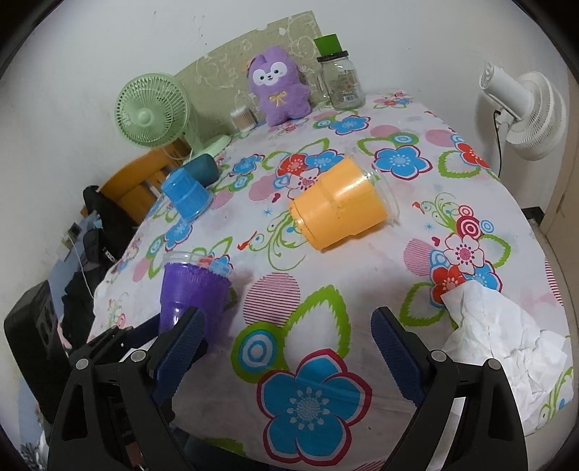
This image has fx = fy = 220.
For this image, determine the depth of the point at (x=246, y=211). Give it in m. 0.312 m
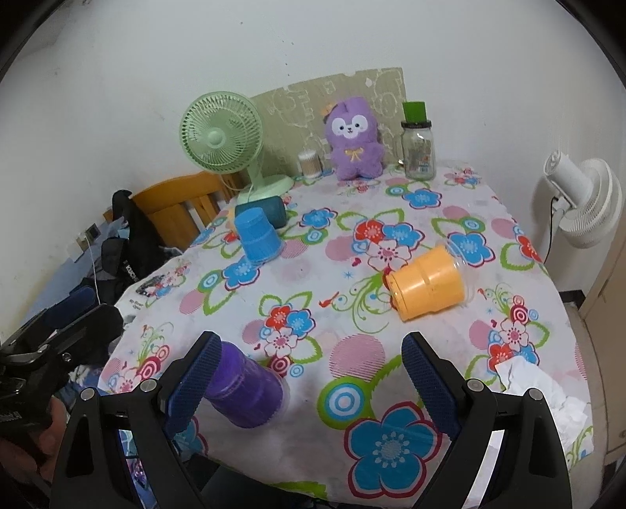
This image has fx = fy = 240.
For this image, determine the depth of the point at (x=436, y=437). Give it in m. 0.143 m
